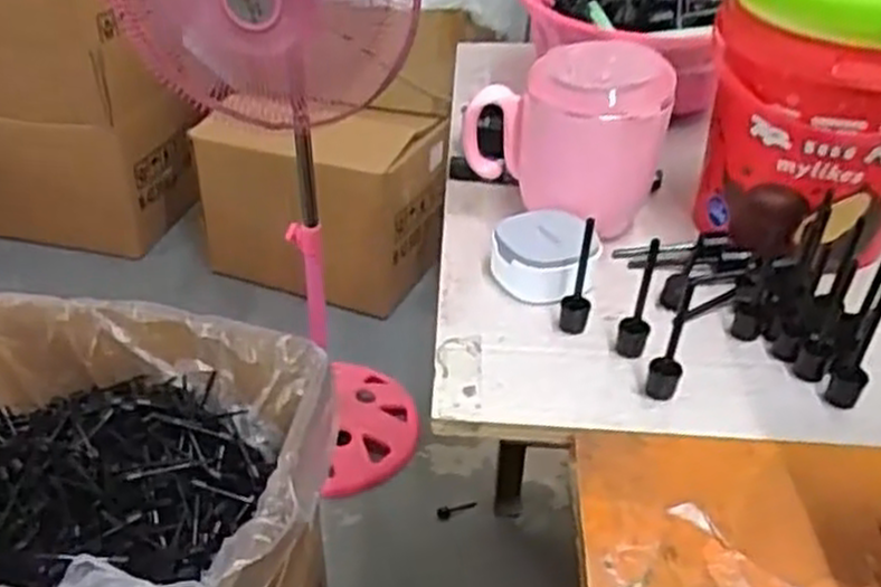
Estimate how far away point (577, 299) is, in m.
0.42
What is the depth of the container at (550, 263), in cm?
47.0
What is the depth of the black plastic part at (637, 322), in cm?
41.5
